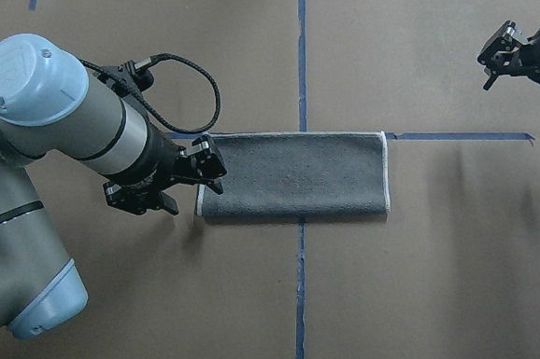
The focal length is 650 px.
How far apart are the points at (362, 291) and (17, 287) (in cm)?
40.5
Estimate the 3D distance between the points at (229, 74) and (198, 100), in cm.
6.0
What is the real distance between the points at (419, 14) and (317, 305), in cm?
46.7
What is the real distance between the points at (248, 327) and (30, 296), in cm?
28.9
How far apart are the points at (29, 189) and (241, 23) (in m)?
0.474
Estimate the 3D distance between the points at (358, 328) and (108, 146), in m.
0.371
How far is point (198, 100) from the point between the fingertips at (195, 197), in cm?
16.3
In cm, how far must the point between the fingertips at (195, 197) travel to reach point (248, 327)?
17.9
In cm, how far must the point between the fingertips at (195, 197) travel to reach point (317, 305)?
20.7
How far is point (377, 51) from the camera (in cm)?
94.5
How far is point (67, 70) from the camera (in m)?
0.544
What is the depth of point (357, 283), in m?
0.822
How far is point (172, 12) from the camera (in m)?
0.971
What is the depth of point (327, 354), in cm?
79.2
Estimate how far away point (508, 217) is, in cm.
86.0
